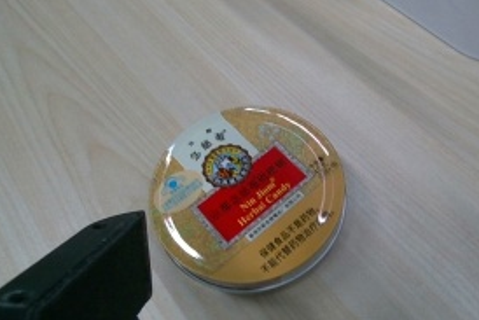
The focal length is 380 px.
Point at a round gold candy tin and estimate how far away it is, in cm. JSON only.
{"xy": [249, 189], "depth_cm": 13.4}
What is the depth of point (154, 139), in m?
0.173
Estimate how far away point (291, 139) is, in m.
0.143
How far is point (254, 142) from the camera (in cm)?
14.3
